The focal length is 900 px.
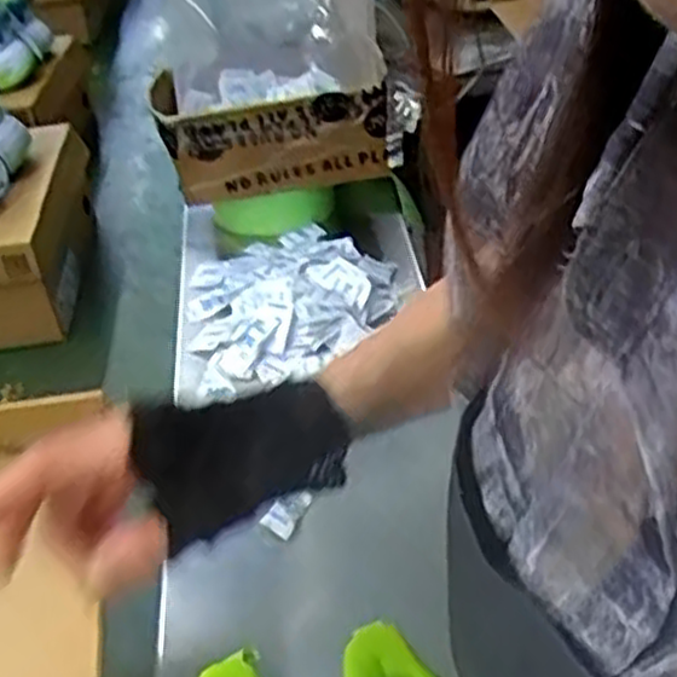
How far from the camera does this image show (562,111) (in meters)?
0.298

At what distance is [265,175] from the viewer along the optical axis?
0.925m

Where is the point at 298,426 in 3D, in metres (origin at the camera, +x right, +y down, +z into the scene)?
(-0.018, 0.038, 0.401)

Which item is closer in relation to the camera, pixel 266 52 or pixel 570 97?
pixel 570 97

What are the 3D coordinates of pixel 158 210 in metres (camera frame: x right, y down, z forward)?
(-0.225, -0.161, 1.135)

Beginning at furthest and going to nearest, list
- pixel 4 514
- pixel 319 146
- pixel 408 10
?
pixel 408 10 > pixel 319 146 > pixel 4 514

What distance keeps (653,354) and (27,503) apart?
0.894 ft

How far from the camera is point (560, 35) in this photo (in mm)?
294

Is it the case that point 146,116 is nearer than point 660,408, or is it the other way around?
point 660,408

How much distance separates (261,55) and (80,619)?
25.13 inches

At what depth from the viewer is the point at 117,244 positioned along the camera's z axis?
1.065 metres

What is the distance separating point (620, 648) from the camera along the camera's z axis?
224mm

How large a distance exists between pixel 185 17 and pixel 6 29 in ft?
1.086

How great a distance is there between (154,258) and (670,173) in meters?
0.913

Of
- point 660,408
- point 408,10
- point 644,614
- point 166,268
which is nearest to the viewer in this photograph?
point 660,408

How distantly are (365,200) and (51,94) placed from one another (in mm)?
451

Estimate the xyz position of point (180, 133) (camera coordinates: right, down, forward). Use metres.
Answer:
(-0.157, -0.204, 0.894)

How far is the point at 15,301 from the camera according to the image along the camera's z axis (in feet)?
2.883

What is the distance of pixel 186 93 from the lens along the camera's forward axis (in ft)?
3.106

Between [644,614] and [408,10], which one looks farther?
[408,10]

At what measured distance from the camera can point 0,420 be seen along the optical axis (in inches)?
22.22

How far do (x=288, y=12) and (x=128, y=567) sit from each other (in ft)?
2.370

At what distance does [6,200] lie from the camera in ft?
2.997
